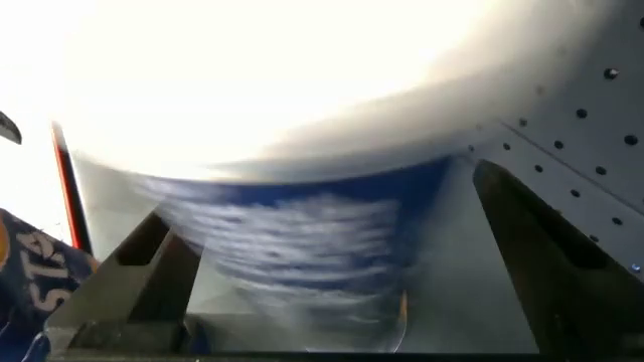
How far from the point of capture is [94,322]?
61 mm

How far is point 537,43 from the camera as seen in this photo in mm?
184

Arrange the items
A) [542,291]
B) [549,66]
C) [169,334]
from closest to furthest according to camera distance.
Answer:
[169,334], [542,291], [549,66]

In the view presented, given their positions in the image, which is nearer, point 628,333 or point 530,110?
point 628,333

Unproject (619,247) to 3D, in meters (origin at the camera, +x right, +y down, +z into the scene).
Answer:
(0.175, 0.039, 0.192)

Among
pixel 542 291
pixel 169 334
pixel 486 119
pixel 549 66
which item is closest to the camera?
pixel 169 334

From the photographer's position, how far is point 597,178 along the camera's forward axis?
0.187 m

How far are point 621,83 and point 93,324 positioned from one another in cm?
22.2

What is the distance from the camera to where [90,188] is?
11.09 inches

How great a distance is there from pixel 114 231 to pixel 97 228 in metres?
0.016

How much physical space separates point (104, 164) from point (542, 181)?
13.83 inches

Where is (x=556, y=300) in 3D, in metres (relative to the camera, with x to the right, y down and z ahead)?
(0.057, 0.028, 0.078)

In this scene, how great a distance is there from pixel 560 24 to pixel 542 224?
0.468 ft

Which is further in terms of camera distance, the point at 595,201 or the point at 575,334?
the point at 595,201

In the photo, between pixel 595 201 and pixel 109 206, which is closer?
pixel 595 201

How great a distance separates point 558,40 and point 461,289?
150 mm

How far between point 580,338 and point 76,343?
10.0cm

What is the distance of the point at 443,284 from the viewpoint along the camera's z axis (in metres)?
0.207

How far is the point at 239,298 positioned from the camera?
0.215 metres

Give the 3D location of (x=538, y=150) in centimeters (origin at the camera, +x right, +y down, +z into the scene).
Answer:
(13.9, -2.0, 20.8)

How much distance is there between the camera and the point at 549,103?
0.631ft

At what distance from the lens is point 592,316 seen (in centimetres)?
6.8

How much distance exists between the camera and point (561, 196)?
0.208 meters
